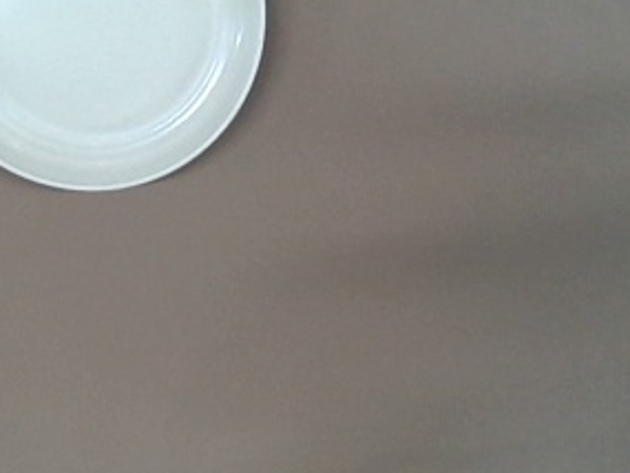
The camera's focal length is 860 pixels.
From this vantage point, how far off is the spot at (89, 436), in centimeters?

57.7

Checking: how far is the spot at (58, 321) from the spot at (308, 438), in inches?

7.5

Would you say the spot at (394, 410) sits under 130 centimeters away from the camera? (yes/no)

Yes

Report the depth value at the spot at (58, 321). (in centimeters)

54.5

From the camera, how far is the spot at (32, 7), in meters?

0.471

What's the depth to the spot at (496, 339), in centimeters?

59.5

